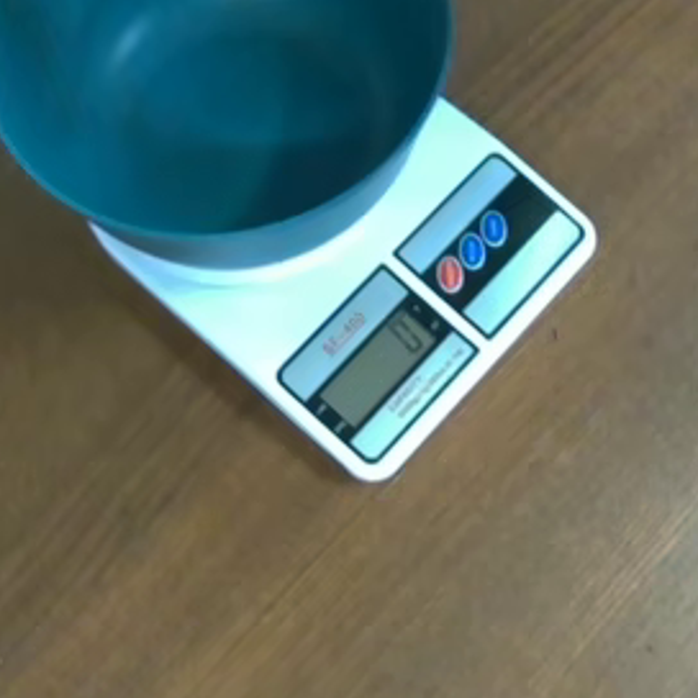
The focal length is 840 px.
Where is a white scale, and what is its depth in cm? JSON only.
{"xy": [368, 327], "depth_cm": 35.0}
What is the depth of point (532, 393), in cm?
36.3
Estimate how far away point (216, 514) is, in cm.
35.2
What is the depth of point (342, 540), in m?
0.35
